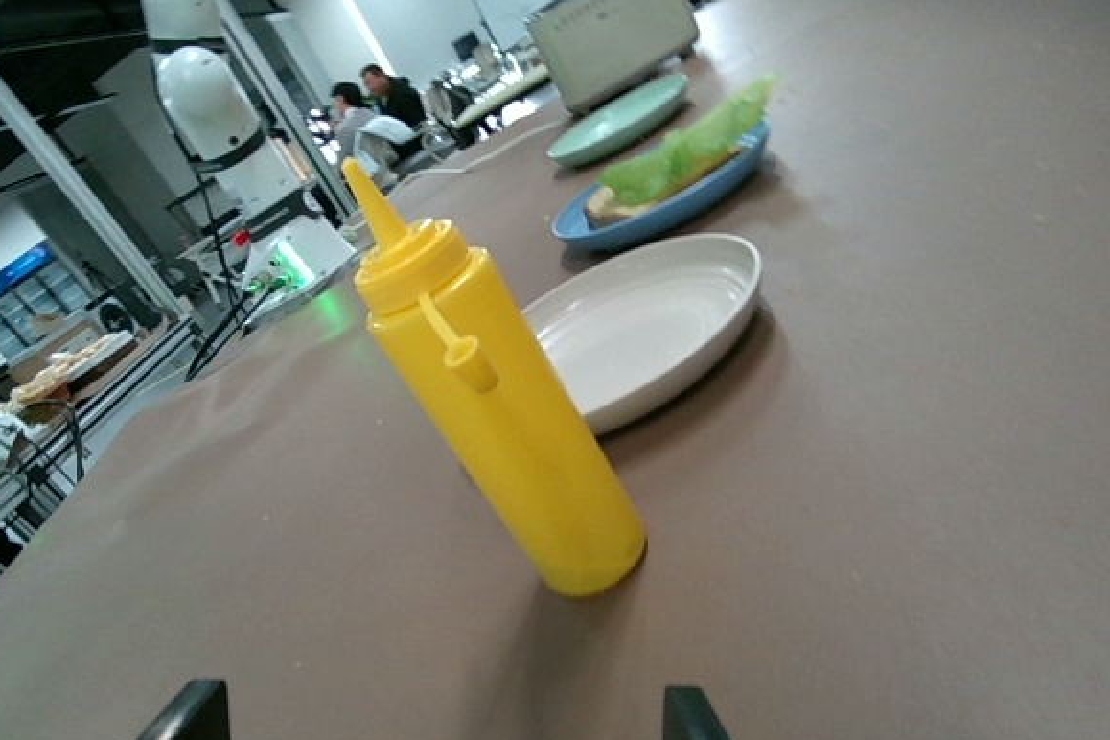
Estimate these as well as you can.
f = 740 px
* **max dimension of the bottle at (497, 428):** 7 inches
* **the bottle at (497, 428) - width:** 2 inches
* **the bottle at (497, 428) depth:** 10 inches
